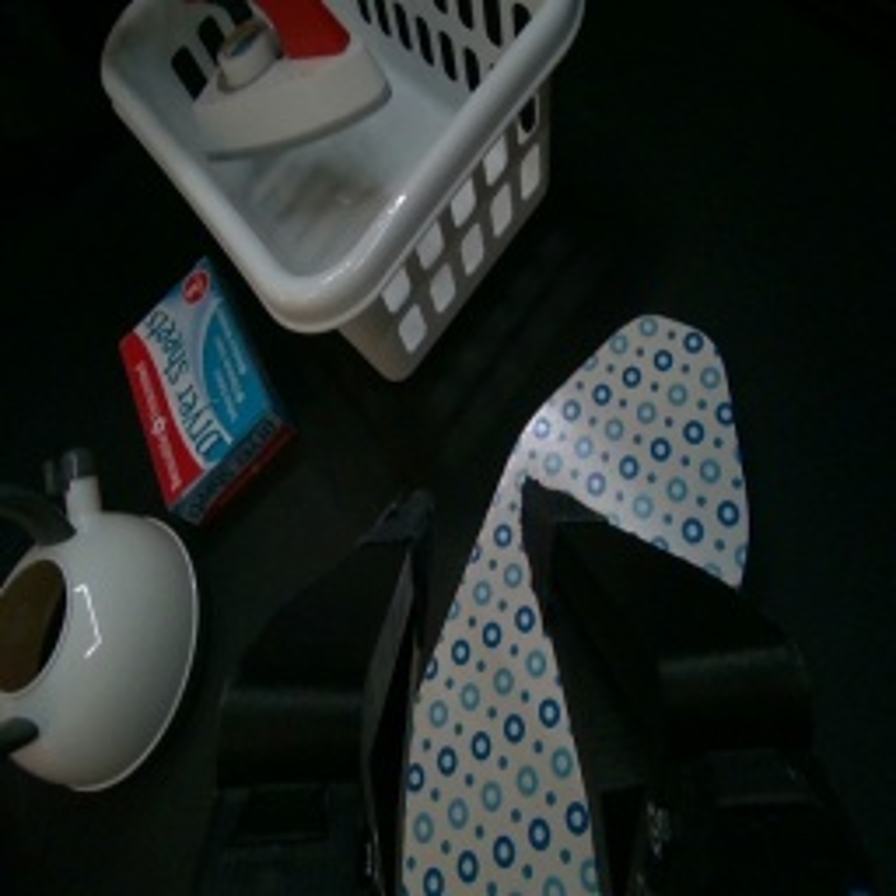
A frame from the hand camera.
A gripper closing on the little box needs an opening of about 0.089 meters.
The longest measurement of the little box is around 0.130 meters.
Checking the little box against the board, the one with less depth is the board.
